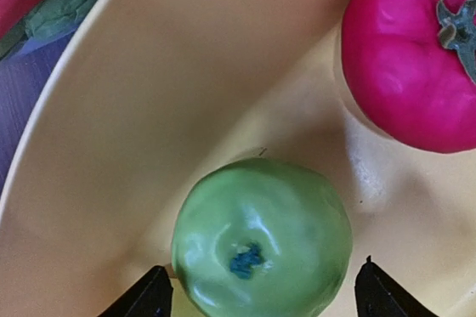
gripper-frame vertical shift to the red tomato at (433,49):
up: 3.1 inches
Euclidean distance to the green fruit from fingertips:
0.8 inches
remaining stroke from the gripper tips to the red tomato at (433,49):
0.8 inches
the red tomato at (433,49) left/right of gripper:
right
